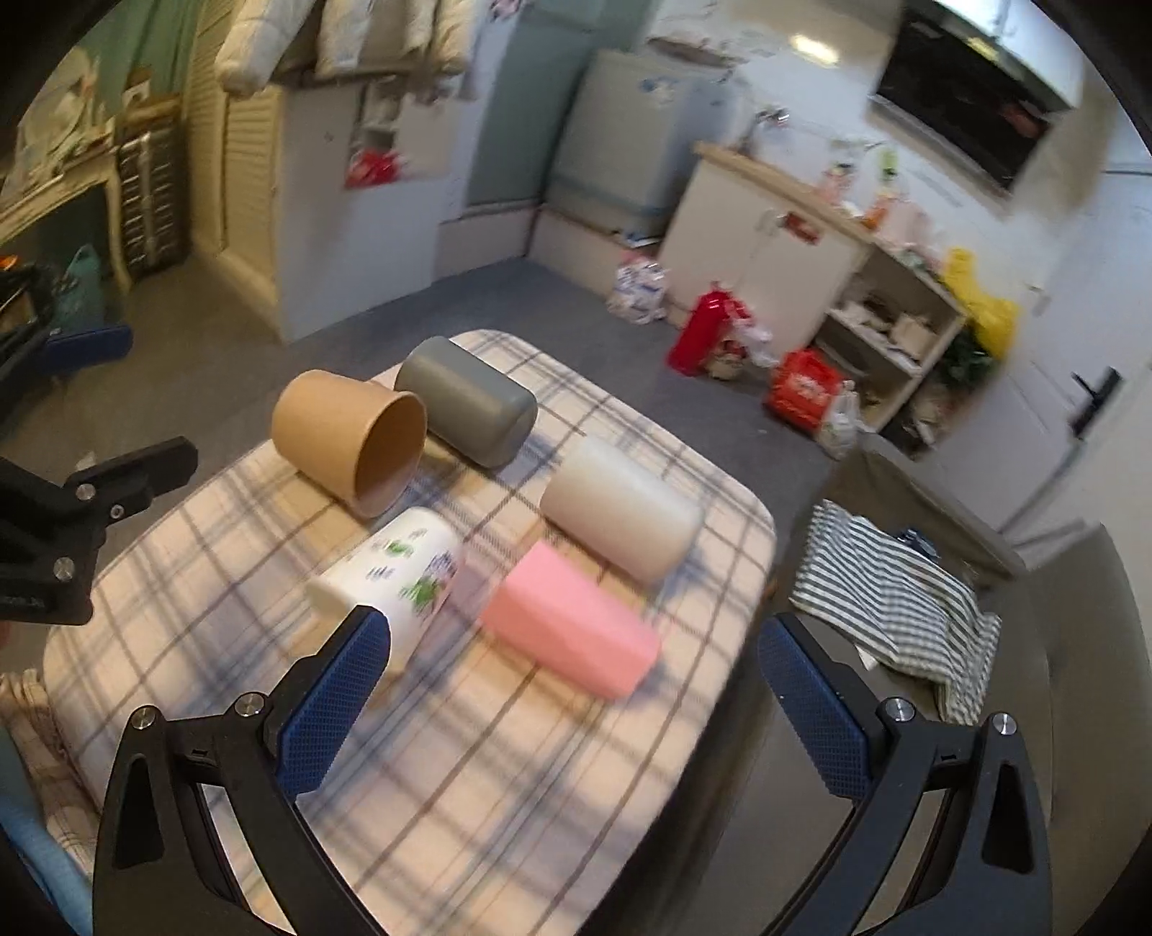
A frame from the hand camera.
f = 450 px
Query: When the cream cup located at column 620, row 519 is pulled away from the brown paper cup located at column 346, row 440, which side of the cream cup located at column 620, row 519 goes first, right or left?
Result: right
Query: Relative to the brown paper cup located at column 346, row 440, is steering to the right a move toward or away from it?
Result: away from
Query: Cropping away the lower part of the picture bit by bit, which of the brown paper cup located at column 346, row 440 or the pink faceted cup located at column 569, row 627 is the last to remain?
Result: the brown paper cup
Query: Reading the photo right to left like a line of Arabic text, do you come to the white printed cup located at column 397, row 577 before or after the photo's centre?
Result: after
Query: With the camera looking straight north, which compass direction, west or east, leads from the white printed cup located at column 397, row 577 toward the cream cup located at column 620, row 519?
Result: east
